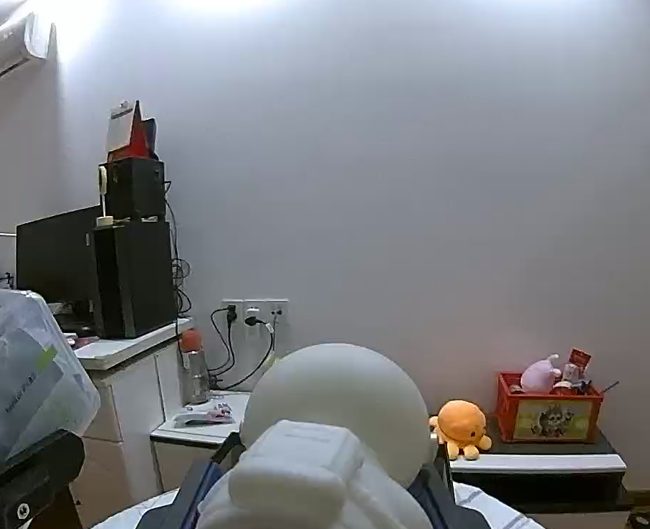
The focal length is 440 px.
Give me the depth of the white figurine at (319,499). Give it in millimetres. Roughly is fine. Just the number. 63
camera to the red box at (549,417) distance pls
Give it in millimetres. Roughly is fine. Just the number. 1146
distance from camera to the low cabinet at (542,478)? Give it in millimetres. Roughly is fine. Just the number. 1001
